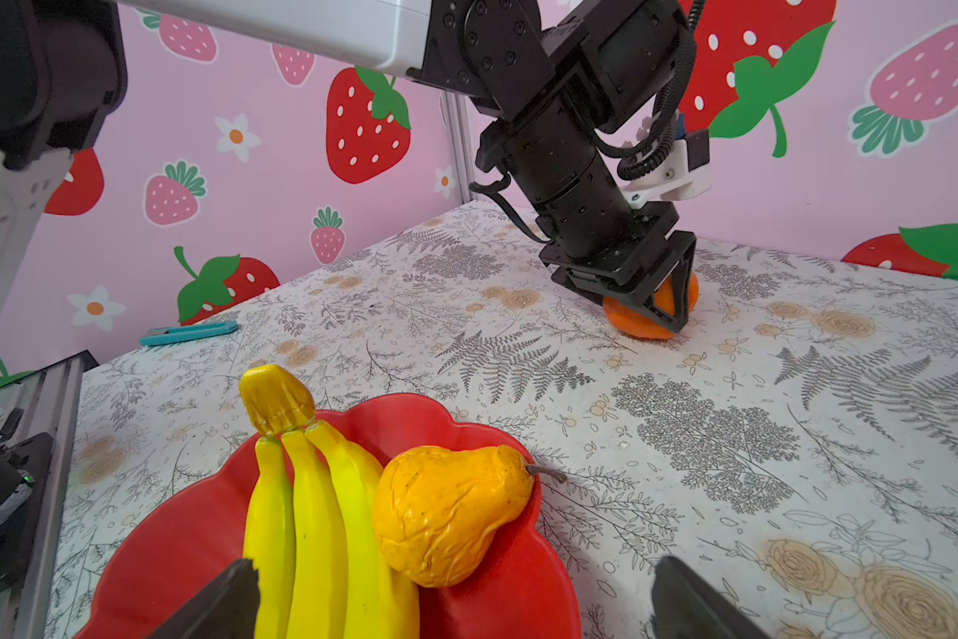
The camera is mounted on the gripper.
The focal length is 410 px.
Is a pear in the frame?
Yes
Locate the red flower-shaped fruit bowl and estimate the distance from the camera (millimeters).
509,625, 189 mm
